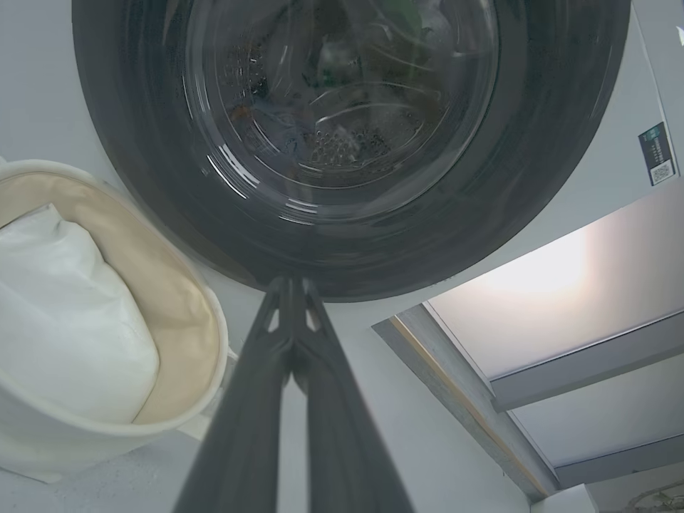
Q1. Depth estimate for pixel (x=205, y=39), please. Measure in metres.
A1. 0.346 m

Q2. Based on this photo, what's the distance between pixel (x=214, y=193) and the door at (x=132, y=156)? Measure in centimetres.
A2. 9.7 cm

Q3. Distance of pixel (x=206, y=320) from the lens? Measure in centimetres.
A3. 46.1 cm

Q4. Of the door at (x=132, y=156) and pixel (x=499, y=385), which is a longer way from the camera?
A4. pixel (x=499, y=385)

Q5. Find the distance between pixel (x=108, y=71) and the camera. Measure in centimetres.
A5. 31.6 cm

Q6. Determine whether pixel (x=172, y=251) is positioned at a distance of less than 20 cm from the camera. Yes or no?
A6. no

